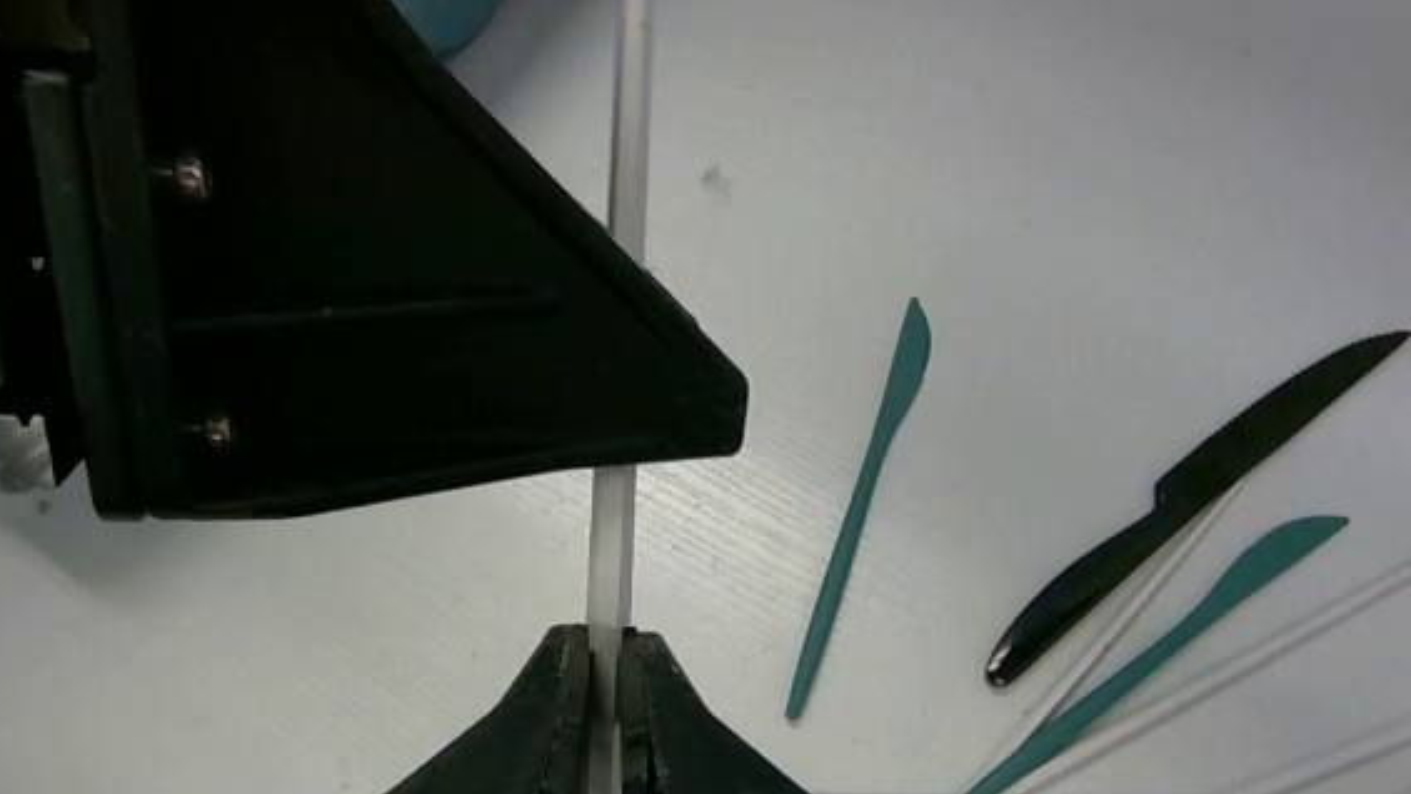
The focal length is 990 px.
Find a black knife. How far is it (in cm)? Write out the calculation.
Pixel: (1292, 405)
Endpoints: (986, 667), (1363, 339)
Apparent size = √((1363 - 986)² + (667 - 339)²) = 500 px
Physical size ≈ 19.9 cm
Distance = focal length × physical size / apparent size = 990 × 19.9 / 500 = 39.4 cm
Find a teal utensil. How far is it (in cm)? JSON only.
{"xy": [915, 348], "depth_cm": 41.4}
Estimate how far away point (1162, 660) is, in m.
0.354
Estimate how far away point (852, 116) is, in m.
0.458
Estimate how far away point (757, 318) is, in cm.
43.2
